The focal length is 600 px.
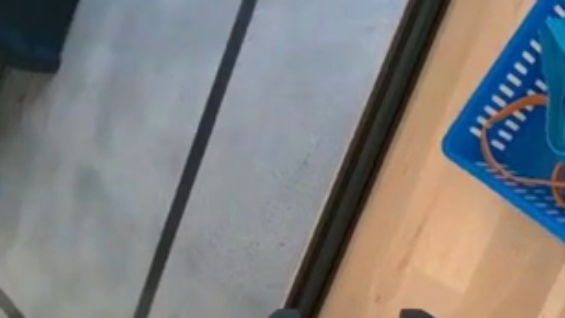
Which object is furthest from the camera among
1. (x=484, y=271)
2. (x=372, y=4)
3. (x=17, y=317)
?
(x=17, y=317)

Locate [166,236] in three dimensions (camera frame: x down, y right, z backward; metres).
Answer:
(0.256, -0.382, -1.949)

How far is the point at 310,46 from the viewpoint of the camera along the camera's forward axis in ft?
5.517

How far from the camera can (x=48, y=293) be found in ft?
7.863

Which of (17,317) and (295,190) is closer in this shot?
(295,190)

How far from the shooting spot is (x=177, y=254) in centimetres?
188.6

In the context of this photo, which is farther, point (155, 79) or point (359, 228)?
point (155, 79)

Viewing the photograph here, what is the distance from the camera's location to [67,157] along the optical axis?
8.186ft

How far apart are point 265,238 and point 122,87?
39.08 inches

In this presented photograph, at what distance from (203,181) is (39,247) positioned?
1.059 metres

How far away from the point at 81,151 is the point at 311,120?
119.3 cm

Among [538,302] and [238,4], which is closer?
[538,302]

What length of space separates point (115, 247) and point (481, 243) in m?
1.929

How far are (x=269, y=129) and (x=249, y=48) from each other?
29.0 cm

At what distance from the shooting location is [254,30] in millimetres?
1855

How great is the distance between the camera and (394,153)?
43.4 cm

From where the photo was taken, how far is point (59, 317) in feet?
7.563

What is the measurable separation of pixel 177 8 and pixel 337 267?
1.867 metres

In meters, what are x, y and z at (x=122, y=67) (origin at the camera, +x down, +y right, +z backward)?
(-0.343, -0.610, -2.331)

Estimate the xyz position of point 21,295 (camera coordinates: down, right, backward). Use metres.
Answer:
(0.594, -1.142, -2.551)

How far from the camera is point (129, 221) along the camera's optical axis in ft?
6.911

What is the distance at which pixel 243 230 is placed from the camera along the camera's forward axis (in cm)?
170.5

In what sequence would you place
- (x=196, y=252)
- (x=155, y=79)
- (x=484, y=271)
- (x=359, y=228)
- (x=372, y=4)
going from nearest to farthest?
(x=484, y=271) < (x=359, y=228) < (x=372, y=4) < (x=196, y=252) < (x=155, y=79)
